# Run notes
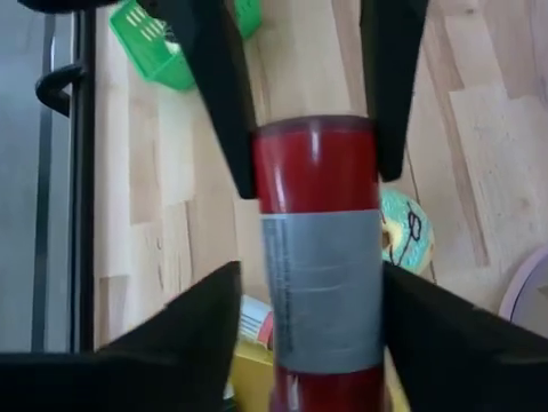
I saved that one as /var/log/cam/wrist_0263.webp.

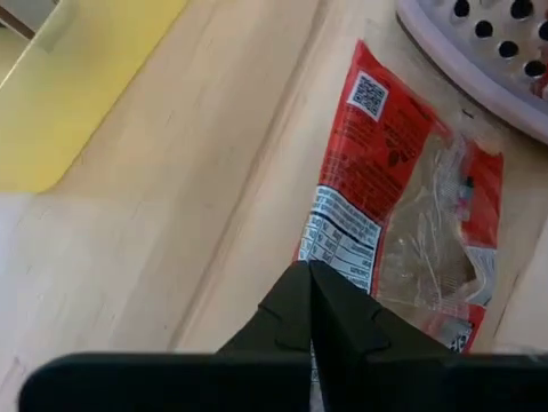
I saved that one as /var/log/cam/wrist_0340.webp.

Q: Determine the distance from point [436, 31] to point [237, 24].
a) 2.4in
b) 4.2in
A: b) 4.2in
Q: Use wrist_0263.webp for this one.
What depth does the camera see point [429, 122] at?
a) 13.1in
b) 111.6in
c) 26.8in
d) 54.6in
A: a) 13.1in
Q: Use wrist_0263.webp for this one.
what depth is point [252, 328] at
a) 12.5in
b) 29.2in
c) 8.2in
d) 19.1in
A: a) 12.5in
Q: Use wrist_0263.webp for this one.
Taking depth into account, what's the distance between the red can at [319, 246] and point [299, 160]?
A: 0.8in
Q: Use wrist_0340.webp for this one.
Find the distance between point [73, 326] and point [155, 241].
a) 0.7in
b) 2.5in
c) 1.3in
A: b) 2.5in
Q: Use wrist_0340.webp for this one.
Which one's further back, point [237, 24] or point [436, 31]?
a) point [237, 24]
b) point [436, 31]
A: a) point [237, 24]
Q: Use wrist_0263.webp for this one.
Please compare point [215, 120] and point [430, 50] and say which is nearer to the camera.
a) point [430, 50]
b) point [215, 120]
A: b) point [215, 120]
